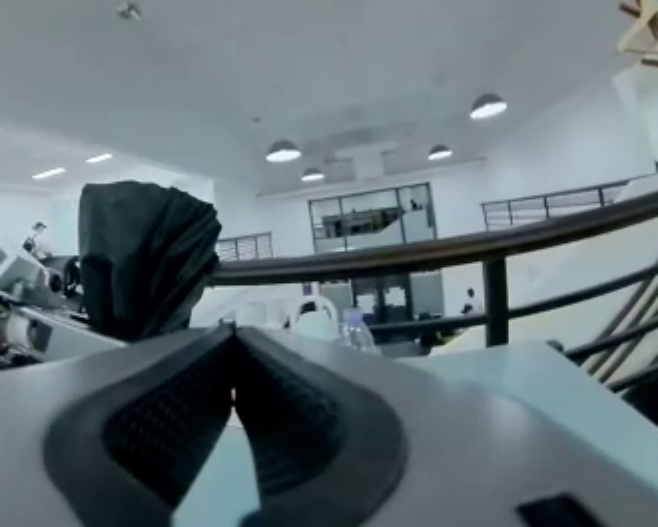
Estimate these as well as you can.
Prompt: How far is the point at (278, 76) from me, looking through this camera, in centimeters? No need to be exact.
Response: 382 cm

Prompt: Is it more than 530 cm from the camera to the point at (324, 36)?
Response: no

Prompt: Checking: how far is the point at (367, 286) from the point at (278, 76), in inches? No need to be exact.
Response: 229 in

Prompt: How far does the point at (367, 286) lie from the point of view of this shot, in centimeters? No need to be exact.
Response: 830 cm

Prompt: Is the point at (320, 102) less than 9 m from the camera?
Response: yes

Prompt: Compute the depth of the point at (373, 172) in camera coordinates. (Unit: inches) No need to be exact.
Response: 247 in

